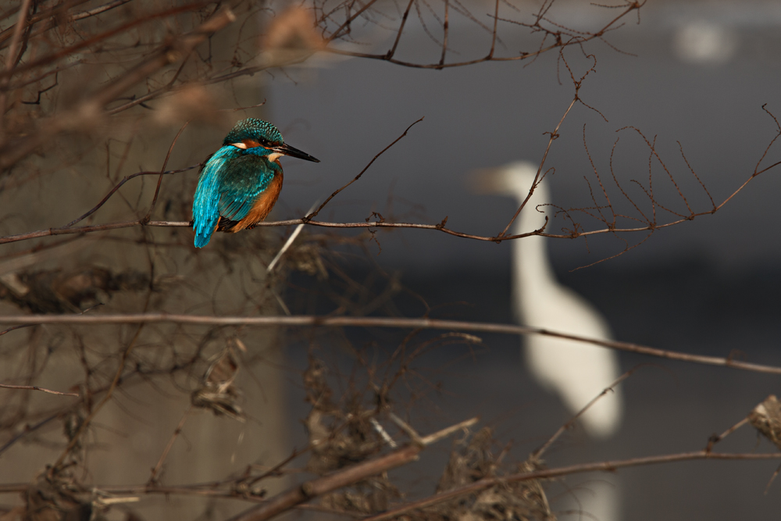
Question: Check whether the width of the kingfisher is under 10 cm.
Answer: yes

Question: Of the brown twig at (359, 174) and the white bird silhouette at (558, 314), which has the smaller depth?
Answer: brown twig

Question: How long is the brown twig at (359, 174) please? Answer in centimeters. Leave out the unit.
Answer: 11.1

Question: Tell me how far into the scene the kingfisher sits, measured from the camera. Answer in centimeters. Leave out the unit.
Answer: 79.1

